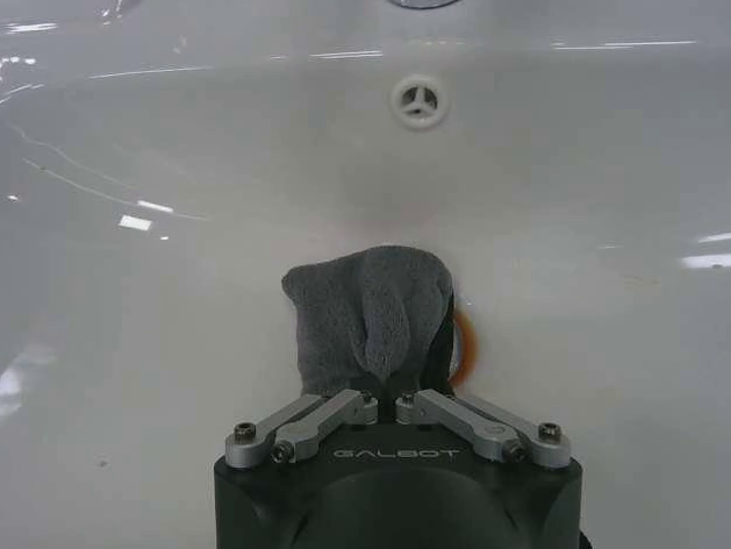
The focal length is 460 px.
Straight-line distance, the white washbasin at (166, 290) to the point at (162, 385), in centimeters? Around 6.0 centimeters
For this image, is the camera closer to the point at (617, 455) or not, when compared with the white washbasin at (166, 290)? Yes
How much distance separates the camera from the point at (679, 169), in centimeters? Around 22.3 centimeters
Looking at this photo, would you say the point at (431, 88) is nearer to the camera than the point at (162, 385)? Yes
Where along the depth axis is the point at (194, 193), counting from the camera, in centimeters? Around 28.1 centimeters
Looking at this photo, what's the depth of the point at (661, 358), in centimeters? Around 23.5 centimeters
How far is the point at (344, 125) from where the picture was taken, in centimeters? Around 24.6 centimeters
